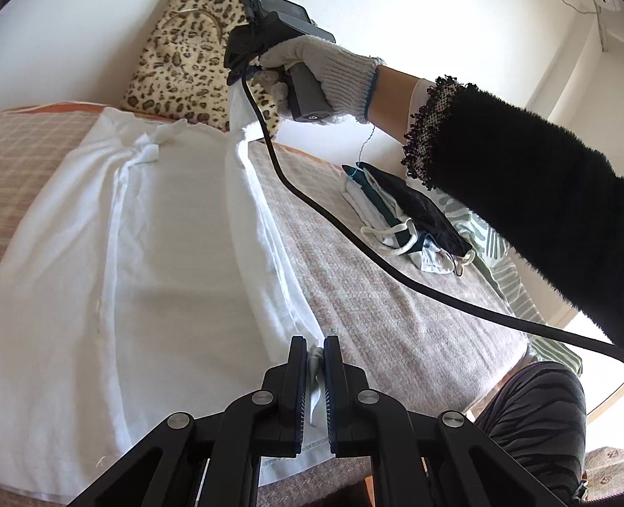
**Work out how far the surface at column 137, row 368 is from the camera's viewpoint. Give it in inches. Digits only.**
4.3

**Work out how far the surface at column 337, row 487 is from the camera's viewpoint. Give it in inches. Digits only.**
4.3

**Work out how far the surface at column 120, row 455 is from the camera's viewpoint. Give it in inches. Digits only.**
2.8

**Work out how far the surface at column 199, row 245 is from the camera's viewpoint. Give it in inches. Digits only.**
8.2

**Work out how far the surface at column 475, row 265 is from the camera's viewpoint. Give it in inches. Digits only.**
24.6

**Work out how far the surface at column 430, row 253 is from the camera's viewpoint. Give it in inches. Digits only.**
16.8

